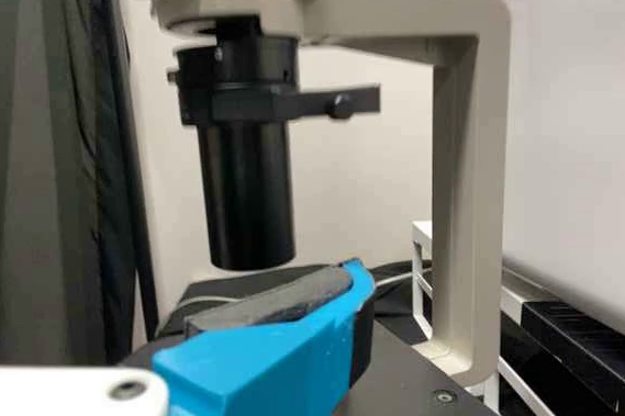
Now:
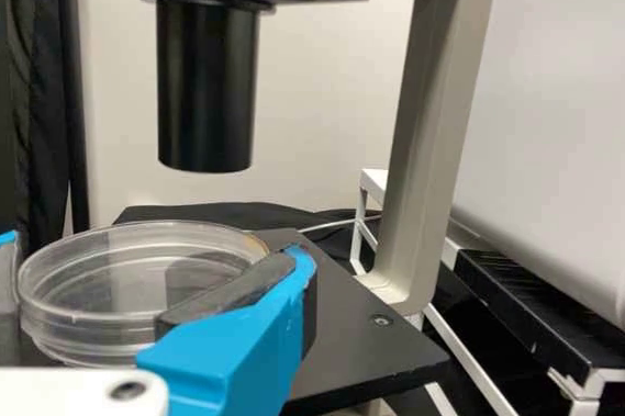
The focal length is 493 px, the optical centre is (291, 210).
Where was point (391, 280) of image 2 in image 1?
[451, 348]
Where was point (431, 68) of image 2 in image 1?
[458, 140]
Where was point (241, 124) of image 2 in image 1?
[281, 223]
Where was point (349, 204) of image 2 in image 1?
[406, 256]
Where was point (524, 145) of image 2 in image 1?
[571, 194]
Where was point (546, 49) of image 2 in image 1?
[576, 100]
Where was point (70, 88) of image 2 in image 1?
[131, 180]
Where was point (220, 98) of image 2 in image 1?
[260, 203]
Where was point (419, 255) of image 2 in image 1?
[476, 321]
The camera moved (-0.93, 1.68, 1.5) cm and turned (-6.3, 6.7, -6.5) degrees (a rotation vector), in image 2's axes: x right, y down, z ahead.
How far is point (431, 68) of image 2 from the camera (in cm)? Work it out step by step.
In image 1: (458, 140)
Lens distortion: small
Corrected for the turn = (458, 140) rotated by (6.3, -6.7, 6.5) degrees = (408, 103)
Shift in y = 103 - 68 = 35 px
Pixels from centre = 103 - 210 = -107 px
Depth = (focal length * move down - pixels from centre * move ahead) / shift = (493 * 1.68 - (-107) * 1.5) / 35 = (828.24 - (-160.5)) / 35 = 988.74 / 35 = 28.2 cm
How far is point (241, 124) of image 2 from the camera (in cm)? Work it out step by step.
In image 1: (281, 223)
Lens distortion: small
Corrected for the turn = (281, 223) rotated by (6.3, -6.7, 6.5) degrees = (225, 164)
Shift in y = 164 - 124 = 40 px
Pixels from centre = 164 - 210 = -46 px
Depth = (focal length * move down - pixels from centre * move ahead) / shift = (493 * 1.68 - (-46) * 1.5) / 40 = (828.24 - (-69)) / 40 = 897.24 / 40 = 22.4 cm
